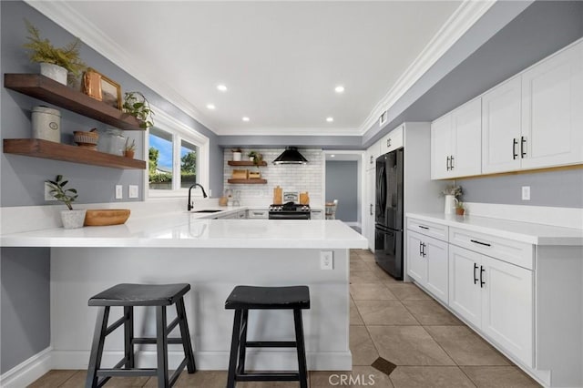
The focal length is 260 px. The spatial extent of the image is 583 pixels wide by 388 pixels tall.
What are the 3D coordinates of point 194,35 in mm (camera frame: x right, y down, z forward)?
(-771, -1255, 2025)

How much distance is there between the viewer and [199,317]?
169 centimetres

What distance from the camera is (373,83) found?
288 centimetres

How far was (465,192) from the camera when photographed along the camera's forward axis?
315cm

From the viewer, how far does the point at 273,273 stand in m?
1.65

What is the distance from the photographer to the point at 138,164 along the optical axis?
7.39 ft

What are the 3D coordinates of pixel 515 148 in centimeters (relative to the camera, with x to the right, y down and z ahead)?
(186, -38, 212)

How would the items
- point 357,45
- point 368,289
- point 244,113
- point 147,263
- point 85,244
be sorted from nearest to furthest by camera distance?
point 85,244 < point 147,263 < point 357,45 < point 368,289 < point 244,113

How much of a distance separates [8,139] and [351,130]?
451cm

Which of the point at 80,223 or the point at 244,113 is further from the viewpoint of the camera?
the point at 244,113

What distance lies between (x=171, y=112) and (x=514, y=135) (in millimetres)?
3575

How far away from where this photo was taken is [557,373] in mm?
1516

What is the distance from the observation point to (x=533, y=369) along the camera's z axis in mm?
1569

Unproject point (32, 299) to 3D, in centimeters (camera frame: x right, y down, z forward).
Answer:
(-161, 65, 158)

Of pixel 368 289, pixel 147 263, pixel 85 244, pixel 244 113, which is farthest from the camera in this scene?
pixel 244 113

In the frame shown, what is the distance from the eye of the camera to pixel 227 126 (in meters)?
4.70

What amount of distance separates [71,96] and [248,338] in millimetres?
1901

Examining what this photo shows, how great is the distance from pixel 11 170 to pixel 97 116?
25.8 inches

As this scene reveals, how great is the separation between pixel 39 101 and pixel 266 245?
1.73m

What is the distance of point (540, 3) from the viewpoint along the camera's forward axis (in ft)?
4.26

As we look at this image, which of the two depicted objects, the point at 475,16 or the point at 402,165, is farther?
the point at 402,165

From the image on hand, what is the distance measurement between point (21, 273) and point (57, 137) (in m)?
0.85

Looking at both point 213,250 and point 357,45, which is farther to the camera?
point 357,45
